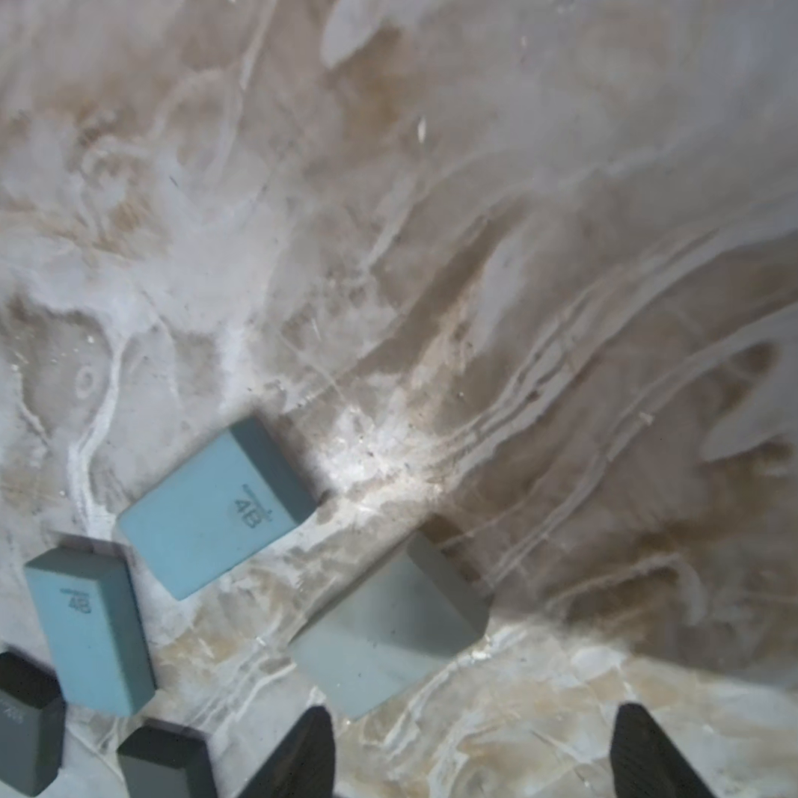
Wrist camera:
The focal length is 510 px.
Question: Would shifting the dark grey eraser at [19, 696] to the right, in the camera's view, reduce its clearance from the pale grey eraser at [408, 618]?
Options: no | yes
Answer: yes

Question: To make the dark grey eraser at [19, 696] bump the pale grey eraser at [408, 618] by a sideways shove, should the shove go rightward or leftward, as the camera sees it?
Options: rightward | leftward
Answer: rightward

